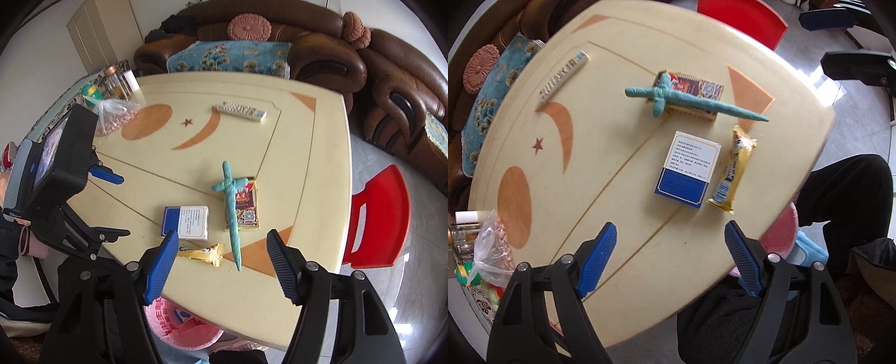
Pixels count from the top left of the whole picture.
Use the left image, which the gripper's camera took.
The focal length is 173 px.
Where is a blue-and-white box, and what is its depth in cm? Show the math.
Position in the image: (186, 223)
Edge pixels: (184, 240), (185, 205)
Apparent span = sqrt((185 - 184)**2 + (240 - 205)**2) = 35 px
Physical span ~ 6.3 cm
Depth = focal length * physical span / apparent span = 173 * 6.3 / 35 = 31.1 cm
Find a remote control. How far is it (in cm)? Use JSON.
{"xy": [239, 111], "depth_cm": 44.0}
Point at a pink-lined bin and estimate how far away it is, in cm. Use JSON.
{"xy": [182, 331], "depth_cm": 43.6}
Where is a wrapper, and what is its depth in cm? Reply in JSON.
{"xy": [203, 253], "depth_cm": 26.0}
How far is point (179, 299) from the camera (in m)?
0.254
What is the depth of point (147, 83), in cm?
72.0
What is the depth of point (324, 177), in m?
0.327
